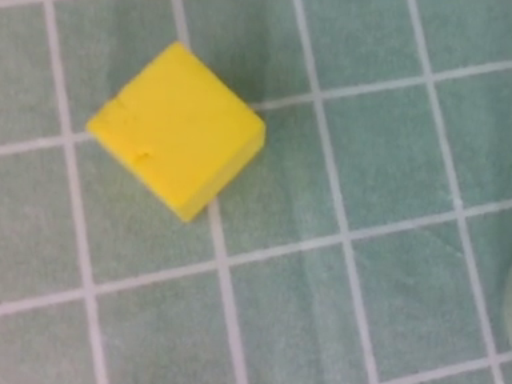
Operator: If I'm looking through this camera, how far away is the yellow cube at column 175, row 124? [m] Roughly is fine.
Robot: Roughly 0.24 m
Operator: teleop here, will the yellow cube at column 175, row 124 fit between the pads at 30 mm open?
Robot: No
